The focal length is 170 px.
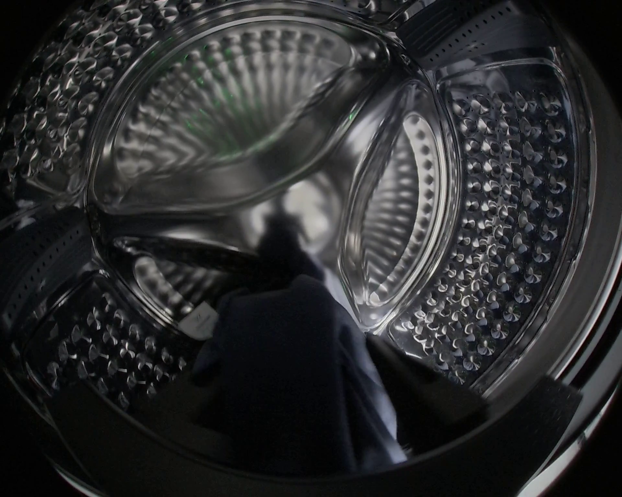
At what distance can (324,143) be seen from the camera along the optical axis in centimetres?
12.8

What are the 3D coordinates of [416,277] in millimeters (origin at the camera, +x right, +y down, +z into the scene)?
(178, 51, 253)

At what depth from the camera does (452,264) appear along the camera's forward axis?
0.691ft

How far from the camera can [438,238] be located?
229 mm

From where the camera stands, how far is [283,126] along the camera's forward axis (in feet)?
0.40

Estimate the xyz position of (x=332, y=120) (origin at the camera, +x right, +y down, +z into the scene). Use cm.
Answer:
(1.9, -11.2, 12.5)

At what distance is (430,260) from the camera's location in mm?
240

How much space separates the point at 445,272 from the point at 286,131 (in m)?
0.29

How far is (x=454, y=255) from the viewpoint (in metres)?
0.21

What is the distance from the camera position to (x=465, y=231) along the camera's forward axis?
19.4 centimetres

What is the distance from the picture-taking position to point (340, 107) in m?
0.12

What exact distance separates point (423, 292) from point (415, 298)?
19mm

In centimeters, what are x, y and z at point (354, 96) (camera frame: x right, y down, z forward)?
(4.2, -14.4, 12.3)

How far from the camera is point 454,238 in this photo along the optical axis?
21.0 cm
